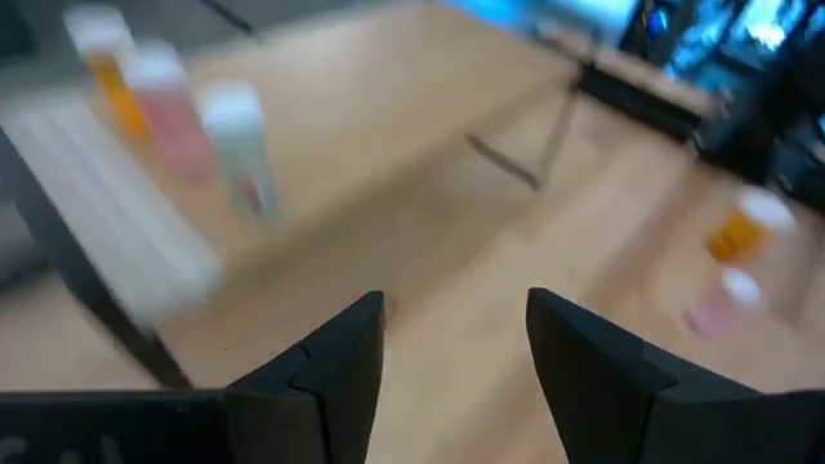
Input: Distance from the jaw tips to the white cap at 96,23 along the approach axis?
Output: 14.3 centimetres
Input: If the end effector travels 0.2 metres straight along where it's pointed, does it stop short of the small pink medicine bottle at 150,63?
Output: no
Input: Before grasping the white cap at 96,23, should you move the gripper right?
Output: no
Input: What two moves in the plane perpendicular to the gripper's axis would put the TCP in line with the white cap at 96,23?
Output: left by 17.8 centimetres; up by 8.6 centimetres
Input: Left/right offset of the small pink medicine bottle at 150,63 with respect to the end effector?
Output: left by 13.6 centimetres
